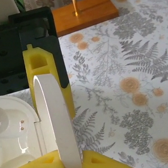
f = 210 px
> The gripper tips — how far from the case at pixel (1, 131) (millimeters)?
I'd put it at 43 mm.
